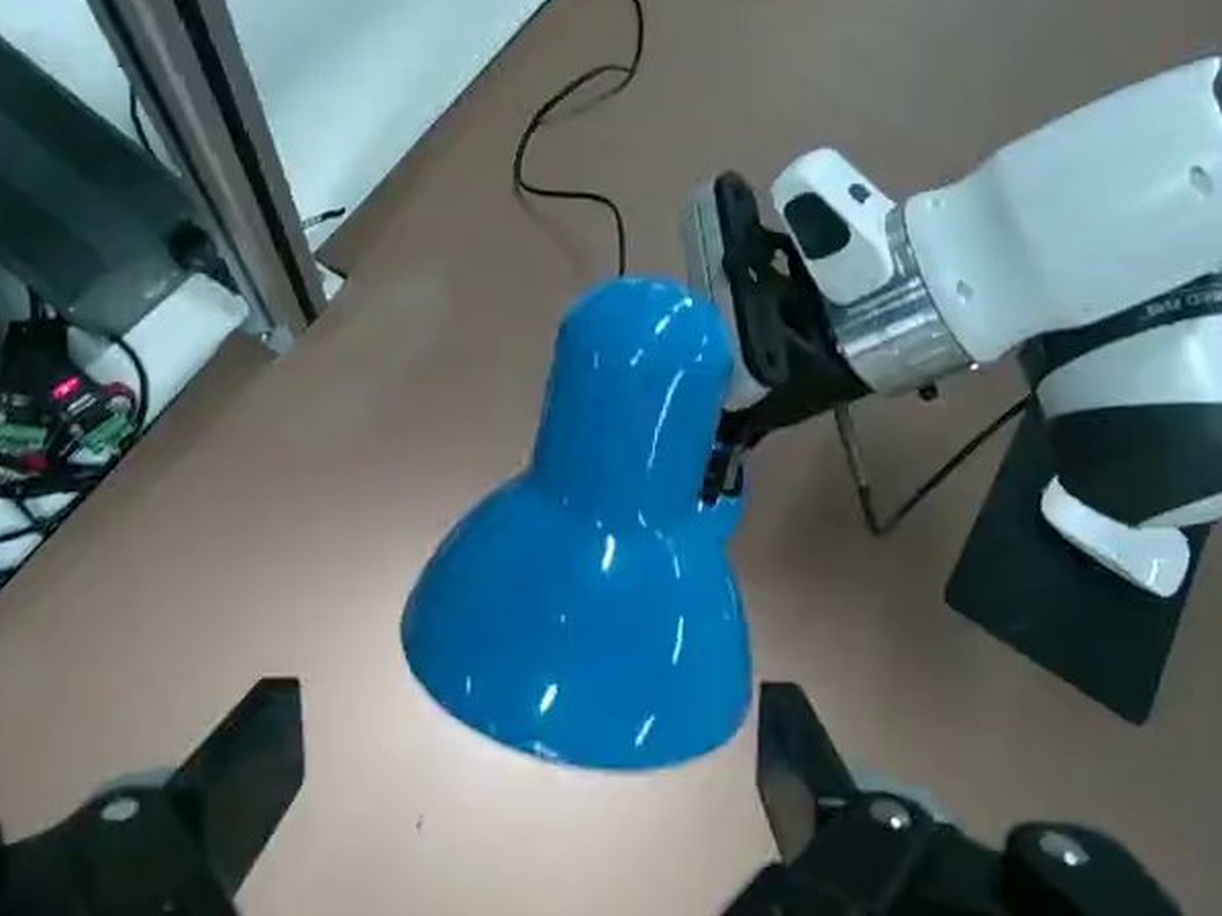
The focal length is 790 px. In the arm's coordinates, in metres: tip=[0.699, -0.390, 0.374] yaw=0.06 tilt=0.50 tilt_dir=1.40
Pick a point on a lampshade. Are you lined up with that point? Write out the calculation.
Lampshade: at (576, 621)
Spot straight below the gripper: (523, 704)
Gap right in the picture ~ 0.013 m
Gap up in the picture ~ 0.021 m
Picture right, in the arm's axes = (cos(yaw), sin(yaw)) = (cos(0.06), sin(0.06)) = (0.998, 0.060)
Picture up, in the arm's axes = (-sin(yaw), cos(yaw)) = (-0.060, 0.998)
Move = gap right * picture right + gap up * picture up = 0.013 * (0.998, 0.060) + 0.021 * (-0.060, 0.998) = (0.012, 0.022) m
New position = tip + move = (0.699, -0.390) + (0.012, 0.022) = (0.711, -0.368) m
Length of the move = sqrt(0.012**2 + 0.022**2) = 0.025 m
Lined up (within 0.02 m)? 0.025 >= 0.02, so no
